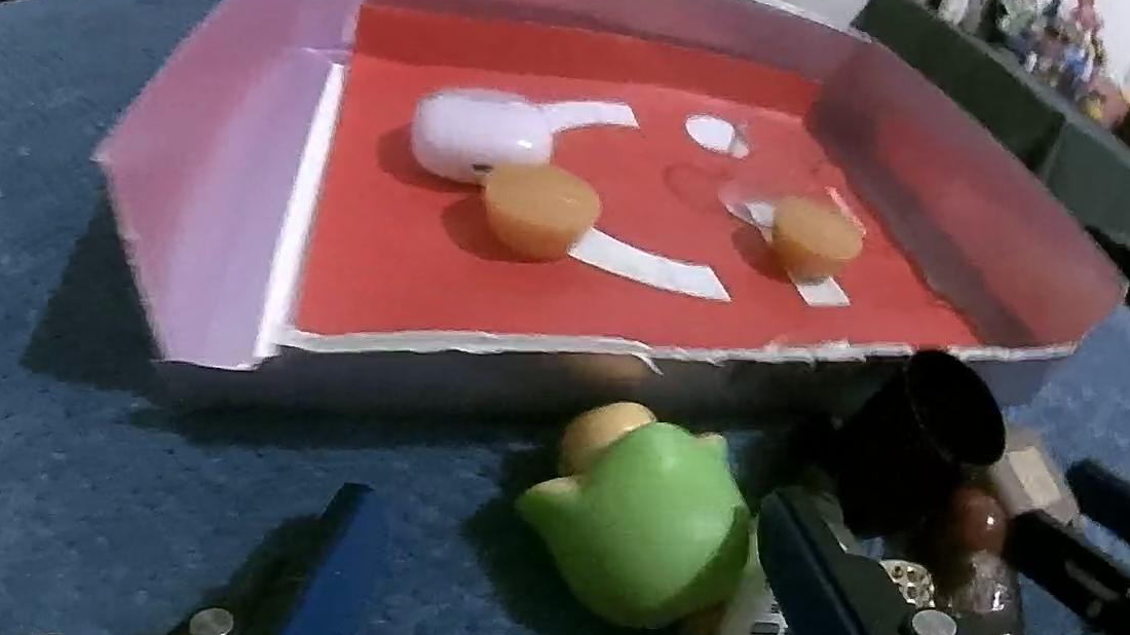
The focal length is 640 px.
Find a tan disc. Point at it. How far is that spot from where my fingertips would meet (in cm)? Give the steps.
Where the fingertips would meet: at (566, 495), depth ~ 13.1 cm
Tan disc: at (542, 210), depth ~ 19.4 cm
Ahead = object depth - fingertip depth = 19.4 - 13.1 = 6.3 cm
Right of the fingertips ~ -0.7 cm
Down from the fingertips ~ -7.2 cm
Distance = sqrt(ahead**2 + right**2 + down**2) = sqrt(6.3**2 + (-0.7)**2 + (-7.2)**2) = 9.6 cm
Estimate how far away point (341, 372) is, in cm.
11.7
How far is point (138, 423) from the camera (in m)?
0.126
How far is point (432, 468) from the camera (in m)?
0.141
